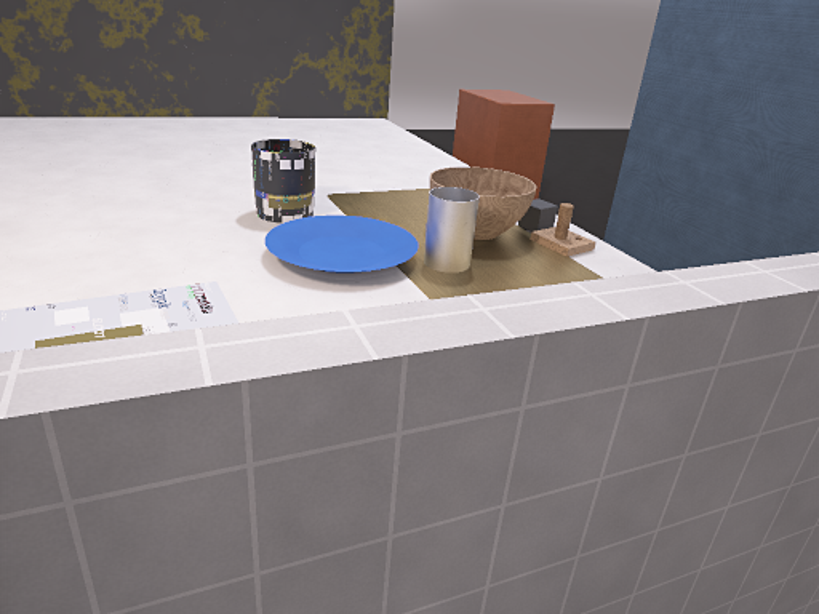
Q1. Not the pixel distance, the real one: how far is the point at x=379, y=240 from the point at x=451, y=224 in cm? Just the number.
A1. 12.6

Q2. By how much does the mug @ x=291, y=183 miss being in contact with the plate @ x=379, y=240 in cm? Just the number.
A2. 3.7

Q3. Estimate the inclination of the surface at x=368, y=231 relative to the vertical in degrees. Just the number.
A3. 69

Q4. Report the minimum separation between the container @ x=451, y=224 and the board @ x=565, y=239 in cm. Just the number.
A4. 13.5

